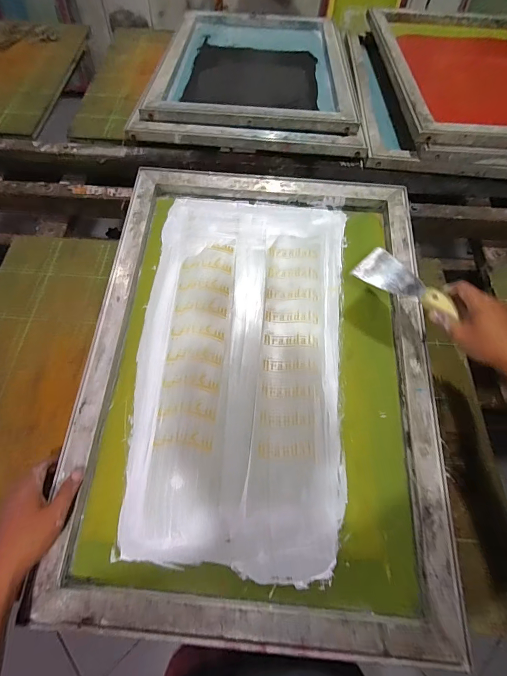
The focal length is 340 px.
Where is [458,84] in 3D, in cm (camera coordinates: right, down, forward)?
(53.9, -67.0, 91.7)

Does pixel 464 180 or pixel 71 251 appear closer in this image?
pixel 71 251

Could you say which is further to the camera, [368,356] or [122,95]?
[122,95]

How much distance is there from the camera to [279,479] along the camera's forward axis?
1.598ft

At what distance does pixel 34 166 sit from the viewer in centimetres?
76.3

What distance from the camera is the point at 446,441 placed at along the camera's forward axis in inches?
21.75

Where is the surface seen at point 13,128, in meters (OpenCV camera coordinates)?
(-0.616, -0.538, 0.836)

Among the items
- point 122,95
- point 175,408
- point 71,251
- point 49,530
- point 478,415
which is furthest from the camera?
point 122,95

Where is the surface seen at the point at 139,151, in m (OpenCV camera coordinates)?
(-0.256, -0.419, 0.747)

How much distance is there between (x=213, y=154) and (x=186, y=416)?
0.580 m

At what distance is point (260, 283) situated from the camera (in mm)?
598

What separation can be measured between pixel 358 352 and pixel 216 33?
41.49 inches

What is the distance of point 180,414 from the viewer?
0.512 m

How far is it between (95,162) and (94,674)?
149.0cm

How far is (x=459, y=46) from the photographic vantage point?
953 mm

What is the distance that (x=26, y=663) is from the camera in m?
0.986

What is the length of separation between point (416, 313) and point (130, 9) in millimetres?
2550

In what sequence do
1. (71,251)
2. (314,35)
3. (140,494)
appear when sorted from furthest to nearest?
(314,35) > (71,251) > (140,494)

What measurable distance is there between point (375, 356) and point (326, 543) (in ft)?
0.917

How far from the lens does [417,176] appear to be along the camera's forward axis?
767 millimetres

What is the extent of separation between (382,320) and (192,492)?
40.6 centimetres

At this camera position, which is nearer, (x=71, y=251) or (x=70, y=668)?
(x=71, y=251)

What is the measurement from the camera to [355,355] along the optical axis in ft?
1.846
